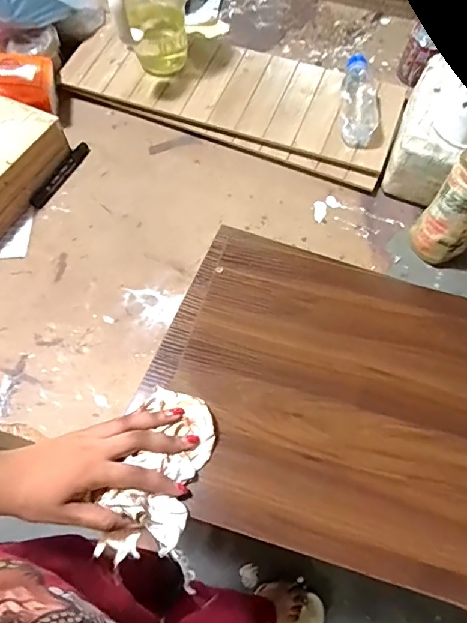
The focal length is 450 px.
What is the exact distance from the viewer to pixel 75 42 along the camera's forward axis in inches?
29.61

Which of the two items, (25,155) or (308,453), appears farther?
(25,155)

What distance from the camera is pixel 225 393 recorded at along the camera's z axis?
0.482 m

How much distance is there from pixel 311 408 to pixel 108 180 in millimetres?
453

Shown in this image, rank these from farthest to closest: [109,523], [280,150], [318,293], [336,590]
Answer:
[336,590]
[280,150]
[318,293]
[109,523]

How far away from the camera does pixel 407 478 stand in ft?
1.444

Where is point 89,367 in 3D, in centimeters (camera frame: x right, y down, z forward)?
(-17.1, 6.7, 53.8)

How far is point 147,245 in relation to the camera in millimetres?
626

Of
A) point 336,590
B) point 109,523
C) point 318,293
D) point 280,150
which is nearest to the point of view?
point 109,523

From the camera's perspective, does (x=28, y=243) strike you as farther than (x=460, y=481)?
Yes

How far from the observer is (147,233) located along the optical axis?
0.638m

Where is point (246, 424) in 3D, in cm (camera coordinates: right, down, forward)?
(1.3, 11.7, 46.8)

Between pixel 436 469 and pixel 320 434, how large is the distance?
11.6cm

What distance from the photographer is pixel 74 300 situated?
58.1cm

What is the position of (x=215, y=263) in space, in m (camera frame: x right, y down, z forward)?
(-0.023, -0.060, 0.565)

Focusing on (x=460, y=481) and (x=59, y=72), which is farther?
(x=59, y=72)

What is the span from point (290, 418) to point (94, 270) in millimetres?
325

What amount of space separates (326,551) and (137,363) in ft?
0.937

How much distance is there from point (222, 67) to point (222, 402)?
0.550 meters

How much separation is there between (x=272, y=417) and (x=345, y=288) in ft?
0.595

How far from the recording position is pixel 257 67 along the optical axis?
0.727 metres

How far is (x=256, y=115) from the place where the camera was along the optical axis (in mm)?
687

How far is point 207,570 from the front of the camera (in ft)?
3.962
